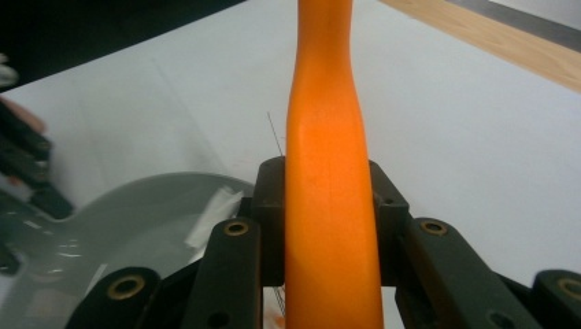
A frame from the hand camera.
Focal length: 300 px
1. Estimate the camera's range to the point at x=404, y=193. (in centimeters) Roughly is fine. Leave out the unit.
23
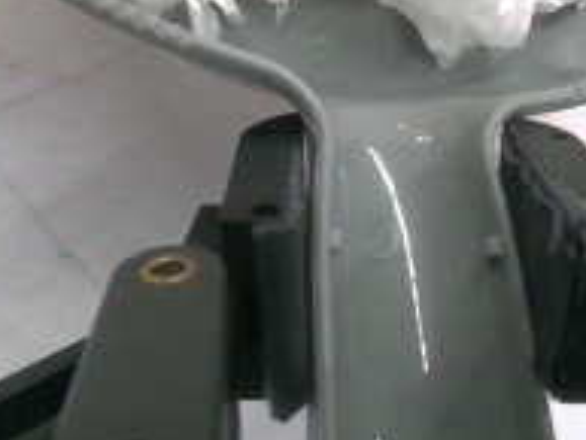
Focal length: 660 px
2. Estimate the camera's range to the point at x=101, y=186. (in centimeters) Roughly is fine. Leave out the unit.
17
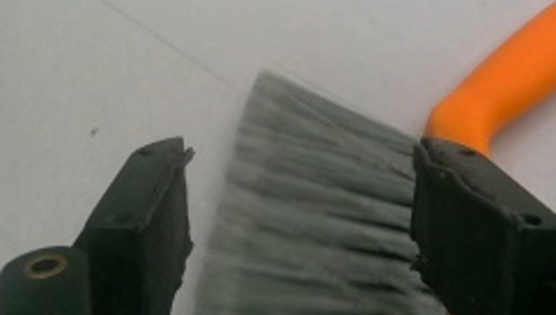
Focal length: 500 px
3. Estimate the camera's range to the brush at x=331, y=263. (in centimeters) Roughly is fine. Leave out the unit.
16
